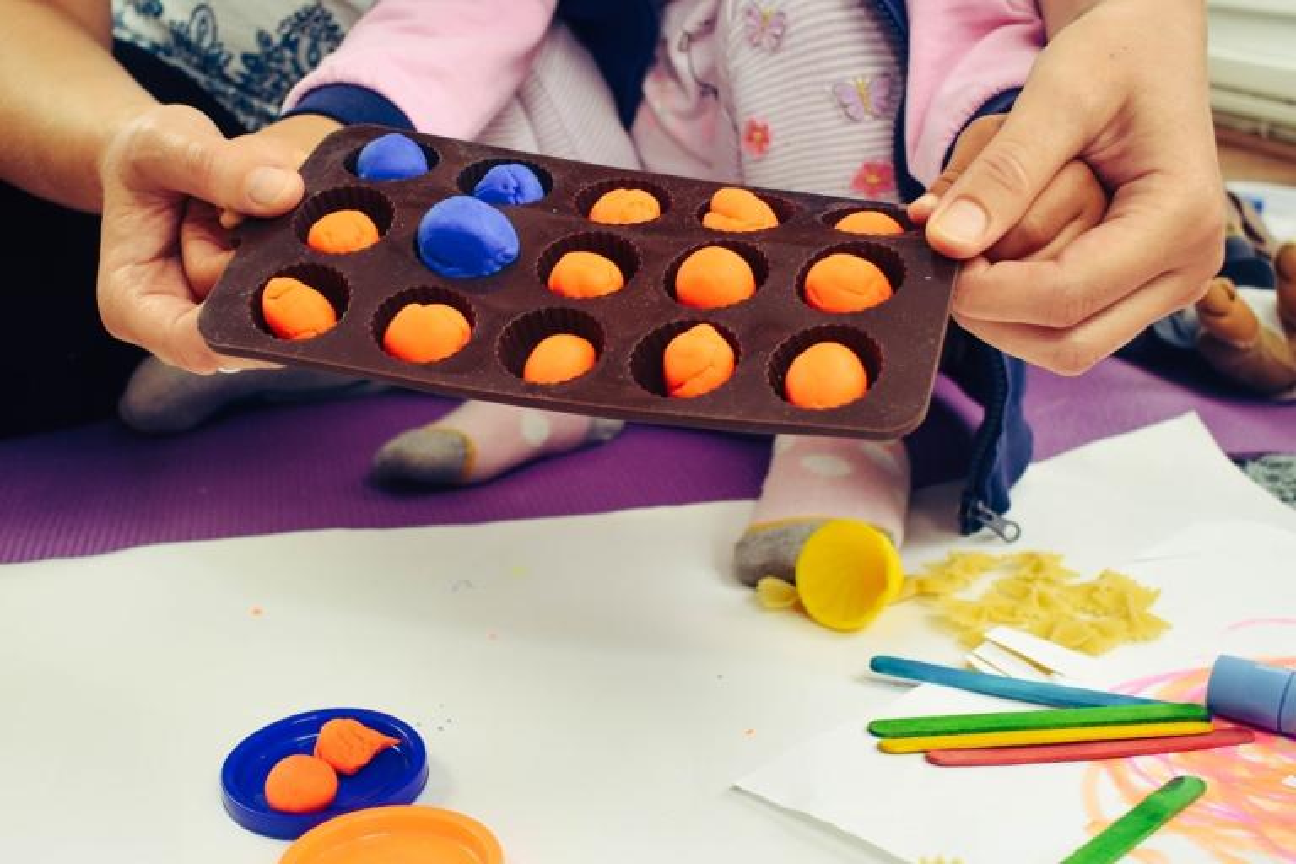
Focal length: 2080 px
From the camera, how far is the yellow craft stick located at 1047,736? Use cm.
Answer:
Depth: 67.1 centimeters.
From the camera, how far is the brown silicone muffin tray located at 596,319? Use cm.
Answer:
Depth: 67.6 centimeters.
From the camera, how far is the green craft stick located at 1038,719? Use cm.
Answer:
Depth: 67.7 centimeters.
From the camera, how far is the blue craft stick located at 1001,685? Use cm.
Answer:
Depth: 70.1 centimeters.
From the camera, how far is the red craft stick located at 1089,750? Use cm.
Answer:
Depth: 66.6 centimeters.
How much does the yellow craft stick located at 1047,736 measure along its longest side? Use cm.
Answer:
Estimated 10.8 centimeters.
